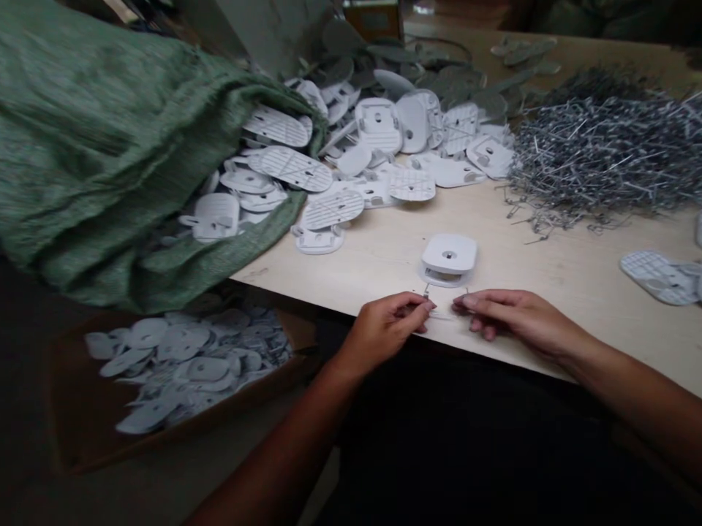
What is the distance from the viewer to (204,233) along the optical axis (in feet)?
1.65

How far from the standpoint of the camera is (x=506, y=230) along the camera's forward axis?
0.36 meters

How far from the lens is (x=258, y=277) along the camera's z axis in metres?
0.46

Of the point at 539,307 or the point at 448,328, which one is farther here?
the point at 448,328

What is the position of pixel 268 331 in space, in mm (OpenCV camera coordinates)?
(-263, 317, 908)

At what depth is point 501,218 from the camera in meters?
0.38

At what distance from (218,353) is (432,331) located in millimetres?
833

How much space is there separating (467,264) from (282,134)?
0.48m

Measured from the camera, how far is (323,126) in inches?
21.76

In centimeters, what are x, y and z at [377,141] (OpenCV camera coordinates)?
(5.8, -33.3, 48.5)

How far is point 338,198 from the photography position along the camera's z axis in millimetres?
455

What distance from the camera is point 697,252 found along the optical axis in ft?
0.80

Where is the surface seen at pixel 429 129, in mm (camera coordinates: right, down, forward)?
(160, -364, 452)

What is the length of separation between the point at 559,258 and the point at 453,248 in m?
0.19

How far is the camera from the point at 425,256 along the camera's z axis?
0.33 meters

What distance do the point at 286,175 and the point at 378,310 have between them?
15.23 inches

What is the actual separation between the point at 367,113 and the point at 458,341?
57.9 centimetres

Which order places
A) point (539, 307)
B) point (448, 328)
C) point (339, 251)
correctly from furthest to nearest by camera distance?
point (339, 251) > point (448, 328) > point (539, 307)

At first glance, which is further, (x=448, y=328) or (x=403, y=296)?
(x=448, y=328)

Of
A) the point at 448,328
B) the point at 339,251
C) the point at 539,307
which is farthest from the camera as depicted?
the point at 339,251

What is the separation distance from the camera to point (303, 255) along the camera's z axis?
0.45 meters

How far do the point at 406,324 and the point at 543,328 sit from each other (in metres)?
0.15
